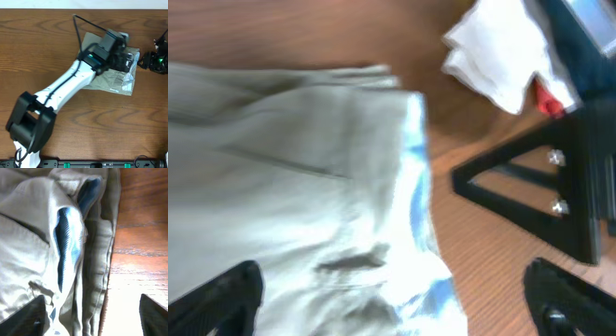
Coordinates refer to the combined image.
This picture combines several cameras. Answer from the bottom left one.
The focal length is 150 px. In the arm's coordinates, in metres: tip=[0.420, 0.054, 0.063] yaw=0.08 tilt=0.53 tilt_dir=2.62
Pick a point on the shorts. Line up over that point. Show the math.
Shorts: pixel (5, 248)
Where the gripper would land: (122, 275)
Offset right in the image: about -0.165 m
Offset up in the image: about 0.022 m
Image right, in the arm's axes = (cos(yaw), sin(yaw)) = (cos(0.08), sin(0.08)) = (0.997, 0.080)
Image up, in the arm's axes = (-sin(yaw), cos(yaw)) = (-0.080, 0.997)
Move = offset right * image right + offset up * image up = -0.165 * (0.997, 0.080) + 0.022 * (-0.080, 0.997) = (-0.166, 0.009) m
New position = tip + move = (0.420, 0.054) + (-0.166, 0.009) = (0.254, 0.063) m
Length of the move = sqrt((-0.166)^2 + 0.009^2) = 0.166 m
Lined up to begin with (within 0.02 m)? 0.166 >= 0.02, so no
